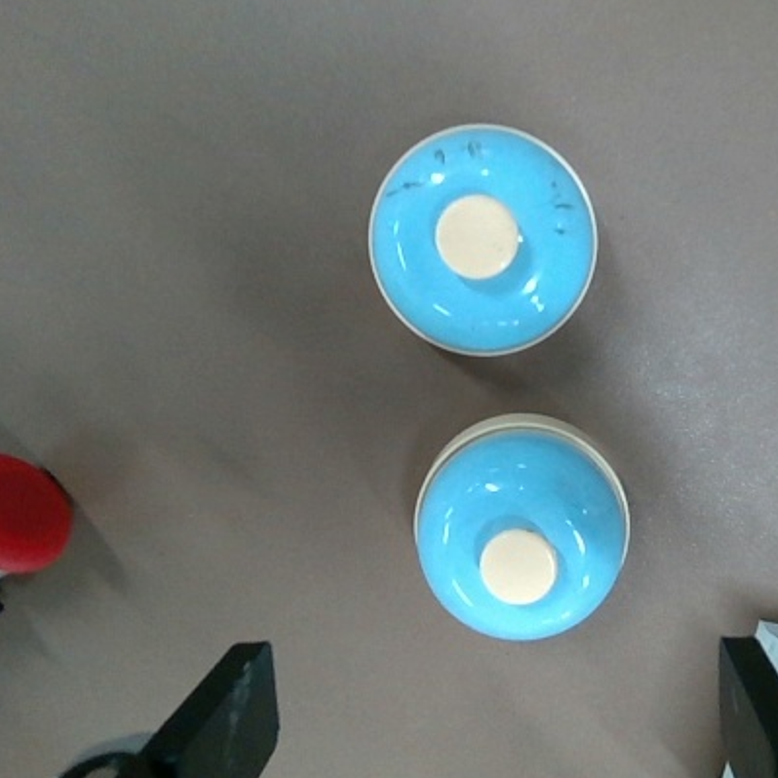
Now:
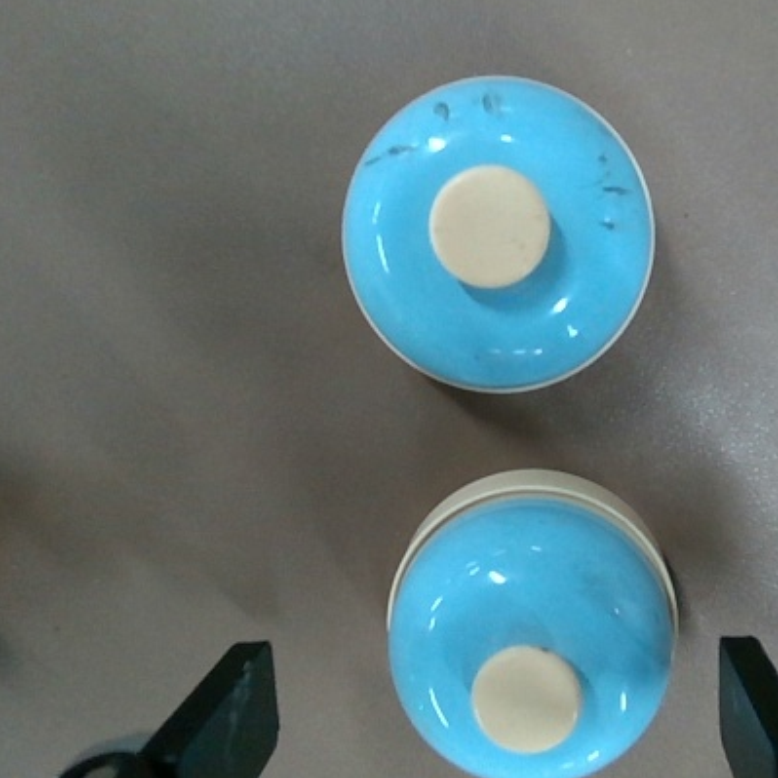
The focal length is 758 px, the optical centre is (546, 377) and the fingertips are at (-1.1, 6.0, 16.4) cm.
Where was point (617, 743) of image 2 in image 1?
[586, 602]
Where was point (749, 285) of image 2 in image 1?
[671, 268]
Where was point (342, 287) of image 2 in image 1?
[366, 282]
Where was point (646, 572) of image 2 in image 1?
[602, 479]
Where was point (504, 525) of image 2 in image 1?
[496, 451]
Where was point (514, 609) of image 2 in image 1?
[507, 506]
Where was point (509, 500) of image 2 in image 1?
[500, 434]
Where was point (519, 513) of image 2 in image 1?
[508, 442]
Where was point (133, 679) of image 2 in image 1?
[220, 588]
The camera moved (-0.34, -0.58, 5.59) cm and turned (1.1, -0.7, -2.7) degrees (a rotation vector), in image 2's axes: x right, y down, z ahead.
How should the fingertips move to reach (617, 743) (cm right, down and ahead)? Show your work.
Match in image 1: (586, 602)
Lens distortion: small
With the camera's turn undone = (586, 602) rotated by (-1.1, 0.7, 2.7) degrees = (584, 620)
Shift in y = 620 - 743 = -123 px
Pixels from centre = 620 - 377 = 243 px
Depth = (focal length · move down - pixels from centre · move ahead) / shift = (758 · (-0.58) - 243 · 5.59) / (-123) = (-439.64 - 1358.37) / (-123) = -1798.01 / (-123) = 14.6 cm
Right of the camera = (x - centre x) · depth / focal length = (617 - 546) · 14.6 / 758 = 1.4 cm
Down from the camera = (y - centre y) · depth / focal length = (743 - 377) · 14.6 / 758 = 7.0 cm
From the fingertips = (right, down, depth) - fingertips = (1.4, 7.0, 14.6) - (-1.1, 6.0, 16.4) = (2.5, 1.0, -1.8) cm
Between the fingers? maybe
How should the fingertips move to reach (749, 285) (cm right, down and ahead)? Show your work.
Match in image 1: (671, 268)
Lens distortion: small
With the camera's turn undone = (671, 268) rotated by (-1.1, 0.7, 2.7) degrees = (685, 289)
Shift in x = 685 - 749 = -64 px
Pixels from centre = 685 - 546 = 139 px
Depth = (focal length · move right - pixels from centre · move ahead) / shift = (758 · (-0.34) - 139 · 5.59) / (-64) = (-257.72 - 777.01) / (-64) = -1034.73 / (-64) = 16.2 cm
Right of the camera = (x - centre x) · depth / focal length = (749 - 546) · 16.2 / 758 = 4.3 cm
Down from the camera = (y - centre y) · depth / focal length = (285 - 377) · 16.2 / 758 = -2.0 cm
From the fingertips = (right, down, depth) - fingertips = (4.3, -2.0, 16.2) - (-1.1, 6.0, 16.4) = (5.4, -8.0, -0.2) cm
Between the fingers? no
